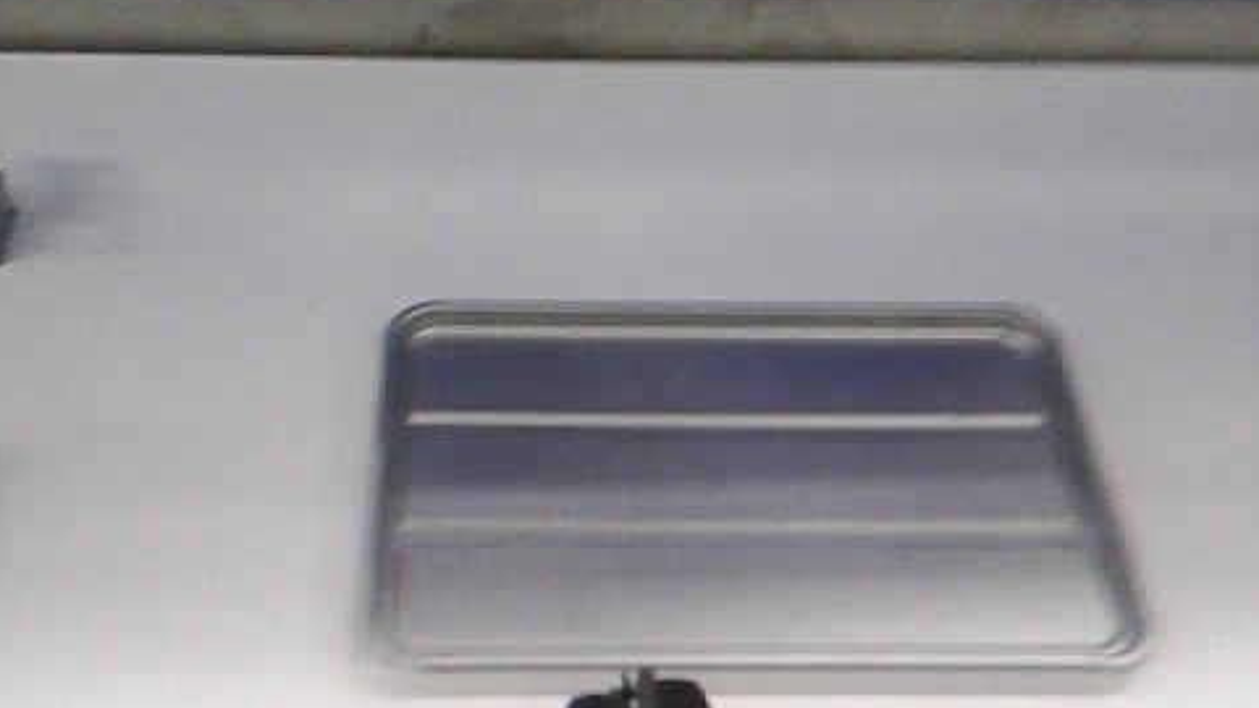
1. Please tell me the depth of the bare grey metal tray at pixel (693, 489) as seen from the camera.
42.0cm
2. What length does the bare grey metal tray at pixel (693, 489) have?
23.2cm
